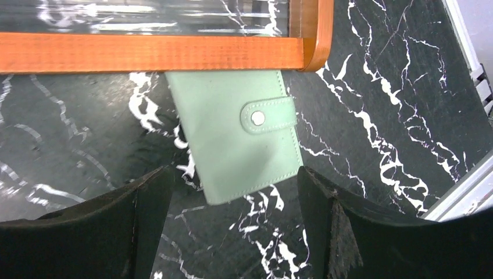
Q1. How far must you still advance to be level with the card holder at (x=238, y=133), in cm? Tell me briefly.
A1. About 3.4 cm along the axis.

